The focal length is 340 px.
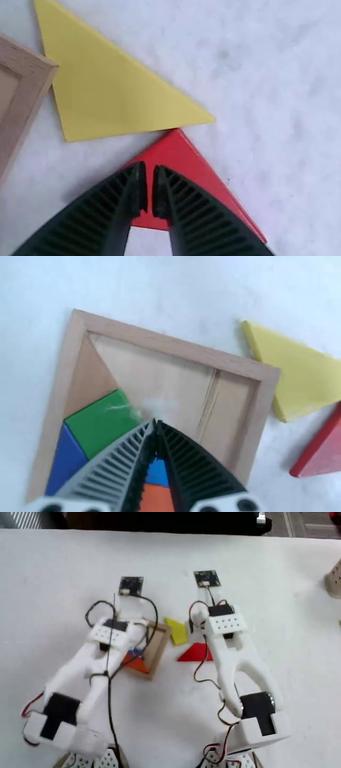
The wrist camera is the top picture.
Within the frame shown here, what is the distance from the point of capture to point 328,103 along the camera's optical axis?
0.15 m

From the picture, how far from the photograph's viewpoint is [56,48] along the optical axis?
0.15m

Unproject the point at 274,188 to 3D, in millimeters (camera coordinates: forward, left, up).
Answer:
(164, -49, -29)

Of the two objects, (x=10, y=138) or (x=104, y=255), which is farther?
(x=10, y=138)

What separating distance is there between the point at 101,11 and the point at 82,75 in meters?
0.03

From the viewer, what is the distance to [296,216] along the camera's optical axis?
0.544 feet

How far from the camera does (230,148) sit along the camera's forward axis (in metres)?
0.16

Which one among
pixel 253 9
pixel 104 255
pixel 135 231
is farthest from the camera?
pixel 135 231

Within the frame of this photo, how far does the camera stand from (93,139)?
162 millimetres

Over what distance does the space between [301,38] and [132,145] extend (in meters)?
0.09

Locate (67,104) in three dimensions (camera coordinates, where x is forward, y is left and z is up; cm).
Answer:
(15.3, 4.6, 1.1)

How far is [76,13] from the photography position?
150 mm

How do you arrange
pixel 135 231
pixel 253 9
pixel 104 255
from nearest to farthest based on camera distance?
pixel 104 255 → pixel 253 9 → pixel 135 231

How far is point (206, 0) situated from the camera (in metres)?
0.15

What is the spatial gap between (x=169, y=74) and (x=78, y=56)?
41 millimetres

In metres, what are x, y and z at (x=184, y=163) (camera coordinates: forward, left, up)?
(0.157, -0.006, -0.016)

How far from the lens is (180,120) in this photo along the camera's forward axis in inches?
5.96

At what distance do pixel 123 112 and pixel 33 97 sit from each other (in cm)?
4.1

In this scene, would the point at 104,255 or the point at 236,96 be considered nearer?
the point at 104,255

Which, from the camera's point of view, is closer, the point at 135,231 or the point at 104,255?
the point at 104,255

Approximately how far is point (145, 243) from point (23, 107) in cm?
8.9

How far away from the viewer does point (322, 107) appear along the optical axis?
155mm
